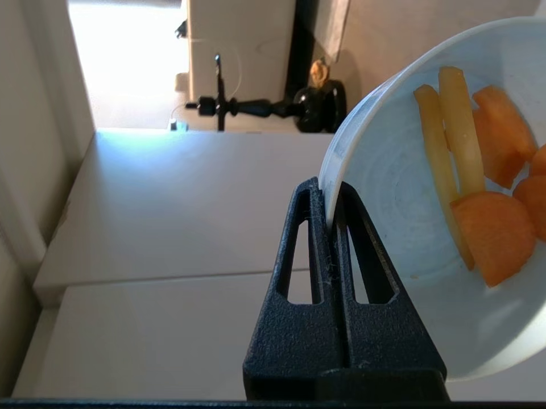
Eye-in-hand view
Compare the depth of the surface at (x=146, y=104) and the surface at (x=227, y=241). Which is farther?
surface at (x=146, y=104)
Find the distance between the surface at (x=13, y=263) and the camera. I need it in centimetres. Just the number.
42.0
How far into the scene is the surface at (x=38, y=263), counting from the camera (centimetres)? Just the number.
44.1
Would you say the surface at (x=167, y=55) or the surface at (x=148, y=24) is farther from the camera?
surface at (x=148, y=24)
